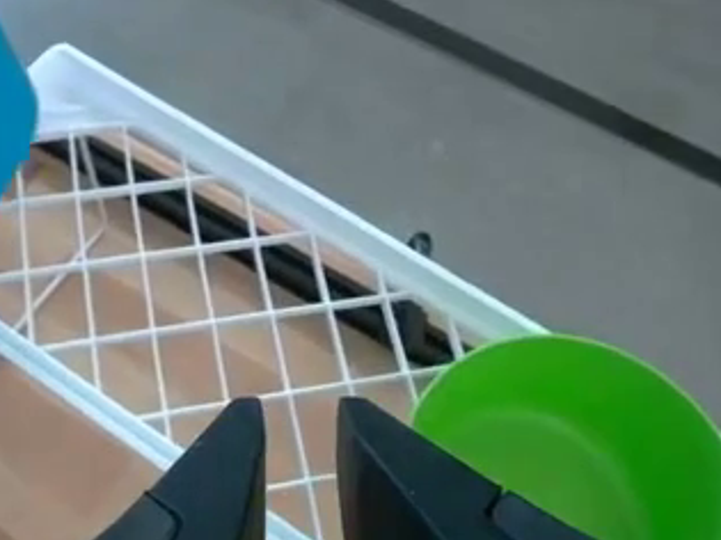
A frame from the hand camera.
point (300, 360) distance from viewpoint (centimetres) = 45.5
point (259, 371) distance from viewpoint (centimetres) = 44.7
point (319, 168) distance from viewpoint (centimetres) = 152.8
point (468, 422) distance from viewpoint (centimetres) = 28.8
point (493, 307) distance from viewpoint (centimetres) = 31.4
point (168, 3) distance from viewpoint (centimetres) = 167.6
